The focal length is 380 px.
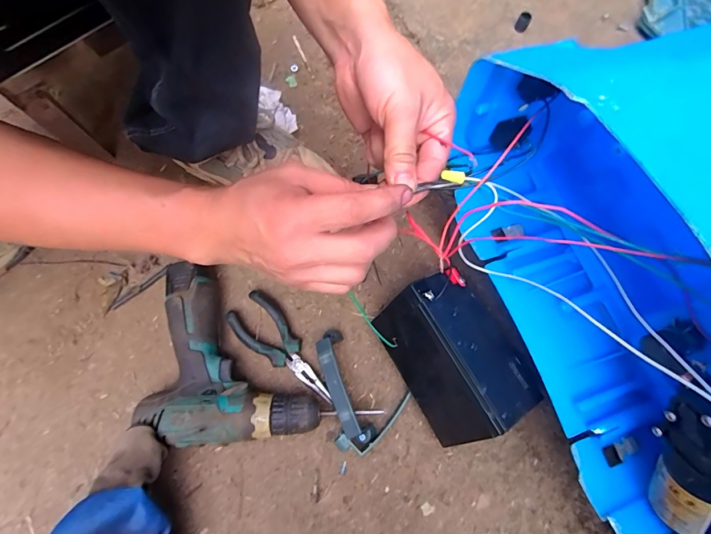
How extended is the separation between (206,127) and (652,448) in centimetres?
45.7

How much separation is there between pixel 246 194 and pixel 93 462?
1.242 ft

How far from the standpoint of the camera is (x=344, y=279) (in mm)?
262

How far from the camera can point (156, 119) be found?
37.6cm

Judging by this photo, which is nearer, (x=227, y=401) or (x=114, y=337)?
(x=227, y=401)

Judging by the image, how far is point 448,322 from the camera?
354 mm

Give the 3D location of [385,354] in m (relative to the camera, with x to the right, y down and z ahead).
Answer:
(0.035, 0.103, 0.450)

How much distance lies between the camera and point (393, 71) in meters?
0.26

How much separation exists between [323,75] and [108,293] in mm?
433

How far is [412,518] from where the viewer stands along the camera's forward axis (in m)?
0.40

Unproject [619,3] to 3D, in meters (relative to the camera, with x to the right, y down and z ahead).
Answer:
(0.345, -0.344, 0.498)

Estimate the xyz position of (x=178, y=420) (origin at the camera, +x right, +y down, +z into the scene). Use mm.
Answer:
(-178, 153, 382)

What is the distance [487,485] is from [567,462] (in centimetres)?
8.7

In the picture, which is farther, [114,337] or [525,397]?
[114,337]

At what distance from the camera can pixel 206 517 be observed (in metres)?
0.40

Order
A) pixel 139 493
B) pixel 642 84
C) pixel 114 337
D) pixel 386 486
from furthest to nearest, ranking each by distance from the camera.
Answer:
pixel 114 337, pixel 386 486, pixel 139 493, pixel 642 84

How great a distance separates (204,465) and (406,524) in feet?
0.74

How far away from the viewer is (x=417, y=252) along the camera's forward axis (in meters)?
0.49

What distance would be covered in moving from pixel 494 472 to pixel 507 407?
134mm

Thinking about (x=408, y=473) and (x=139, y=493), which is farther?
(x=408, y=473)

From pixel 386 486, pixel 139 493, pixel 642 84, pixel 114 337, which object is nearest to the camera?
pixel 642 84

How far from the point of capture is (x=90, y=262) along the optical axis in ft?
1.60

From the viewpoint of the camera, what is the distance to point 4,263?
0.48m
